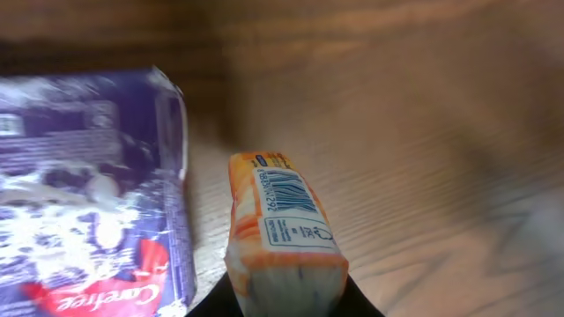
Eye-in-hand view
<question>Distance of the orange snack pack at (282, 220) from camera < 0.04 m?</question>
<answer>no</answer>
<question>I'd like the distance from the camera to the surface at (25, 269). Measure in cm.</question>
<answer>11.7</answer>
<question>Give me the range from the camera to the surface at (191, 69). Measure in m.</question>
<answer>0.175</answer>
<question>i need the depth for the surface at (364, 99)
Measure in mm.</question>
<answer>203</answer>
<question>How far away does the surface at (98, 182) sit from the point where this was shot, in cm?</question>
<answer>11.7</answer>
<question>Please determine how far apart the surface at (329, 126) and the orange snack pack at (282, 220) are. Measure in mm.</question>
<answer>132</answer>
